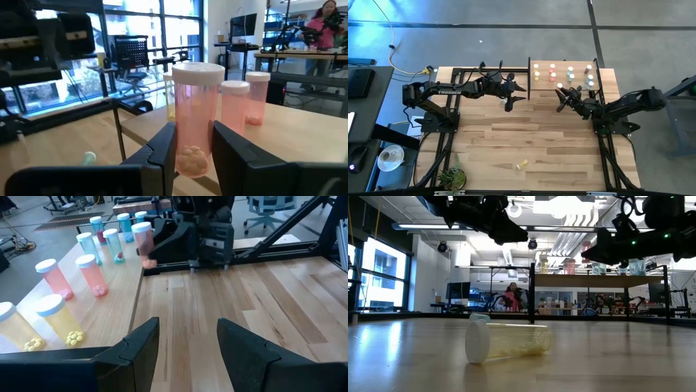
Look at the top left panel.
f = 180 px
<question>Quick check: how far is the surface at (211, 109) from the pink white-capped medicine bottle at (193, 120)? Use a full sentence.</question>
<answer>The pink white-capped medicine bottle at (193, 120) lies at a distance from the surface at (211, 109) of about 1.0 centimeters.</answer>
<question>Which has the larger distance to the camera, the surface at (185, 156) or the surface at (41, 151)? Use a full sentence.</question>
<answer>Between the surface at (185, 156) and the surface at (41, 151), the greater distance from the camera belongs to the surface at (41, 151).</answer>
<question>Of the surface at (335, 22) and the pink white-capped medicine bottle at (193, 120), which one is farther from the camera? Use a full sentence.</question>
<answer>Out of the pink white-capped medicine bottle at (193, 120) and the surface at (335, 22), the one further from the camera is the surface at (335, 22).</answer>
<question>Order the surface at (244, 68) and the surface at (239, 127) by distance to the camera: which is closest? Use a full sentence.</question>
<answer>Of the surface at (244, 68) and the surface at (239, 127), the one in front from the camera's view is the surface at (239, 127).</answer>
<question>How far off is the surface at (326, 13) from whoever took this picture? Use a full sentence.</question>
<answer>The camera is separated from the surface at (326, 13) by 254.0 centimeters.</answer>
<question>Camera distance of the surface at (211, 109)? Tell me briefly.</question>
<answer>The surface at (211, 109) sits 8.7 centimeters from the camera.</answer>
